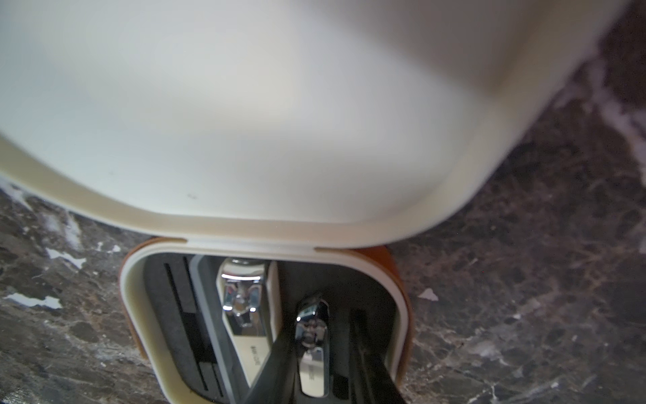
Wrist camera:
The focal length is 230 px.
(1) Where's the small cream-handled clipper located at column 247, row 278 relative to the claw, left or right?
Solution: left
